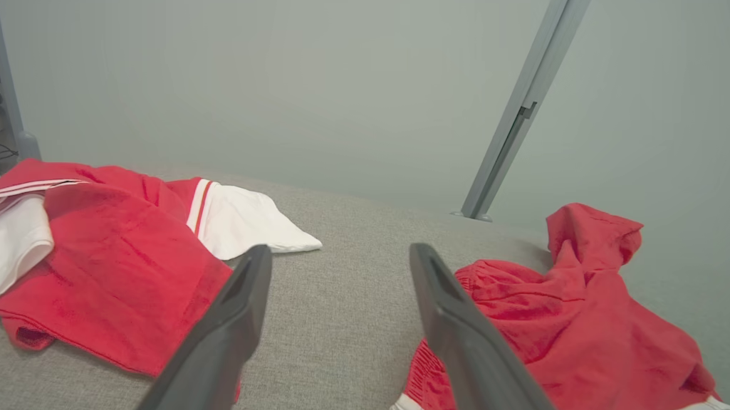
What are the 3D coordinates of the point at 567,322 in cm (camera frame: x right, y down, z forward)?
(13.3, 7.8, 23.5)

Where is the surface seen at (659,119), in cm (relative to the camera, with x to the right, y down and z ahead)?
(59.7, -17.4, 72.1)

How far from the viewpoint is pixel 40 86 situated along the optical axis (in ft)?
2.046

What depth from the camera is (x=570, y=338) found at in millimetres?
226

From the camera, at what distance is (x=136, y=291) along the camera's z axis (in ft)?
0.666

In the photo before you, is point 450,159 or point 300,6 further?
point 450,159

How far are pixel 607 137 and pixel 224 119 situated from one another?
2.550 feet

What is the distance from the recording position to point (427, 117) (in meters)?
0.698

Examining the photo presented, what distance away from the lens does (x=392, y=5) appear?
1.965 feet

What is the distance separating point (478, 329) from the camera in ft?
0.236

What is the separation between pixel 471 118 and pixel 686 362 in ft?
1.749

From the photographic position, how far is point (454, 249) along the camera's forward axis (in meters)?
0.393

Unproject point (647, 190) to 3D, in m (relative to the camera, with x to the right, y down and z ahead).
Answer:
(0.633, -0.032, 0.804)

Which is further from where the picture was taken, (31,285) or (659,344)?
(659,344)

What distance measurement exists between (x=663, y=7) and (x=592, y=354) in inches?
27.81

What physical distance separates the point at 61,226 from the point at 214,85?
1.599 ft

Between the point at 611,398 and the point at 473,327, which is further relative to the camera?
the point at 611,398

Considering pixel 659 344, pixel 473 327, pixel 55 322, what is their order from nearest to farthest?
pixel 473 327 → pixel 55 322 → pixel 659 344

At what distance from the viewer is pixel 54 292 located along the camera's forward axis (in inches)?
8.10

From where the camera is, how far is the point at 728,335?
374 millimetres

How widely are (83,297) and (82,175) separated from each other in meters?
0.151

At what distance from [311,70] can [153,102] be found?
0.311 meters

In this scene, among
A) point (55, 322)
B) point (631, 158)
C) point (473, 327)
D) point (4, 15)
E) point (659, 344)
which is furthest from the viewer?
point (631, 158)
